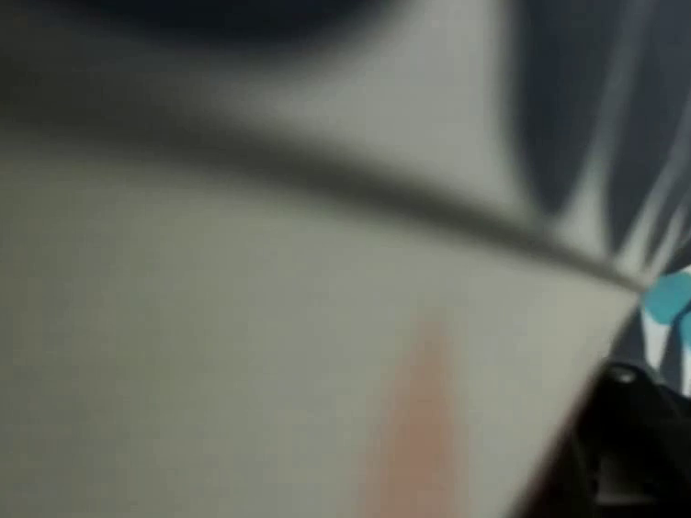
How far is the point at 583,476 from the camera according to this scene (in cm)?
8.9

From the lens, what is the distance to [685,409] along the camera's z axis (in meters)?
0.119

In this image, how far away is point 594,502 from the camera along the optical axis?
0.276 feet

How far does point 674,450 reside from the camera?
93mm

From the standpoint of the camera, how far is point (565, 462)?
0.303ft

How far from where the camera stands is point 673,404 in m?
0.117

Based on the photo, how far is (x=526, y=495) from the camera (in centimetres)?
8.7
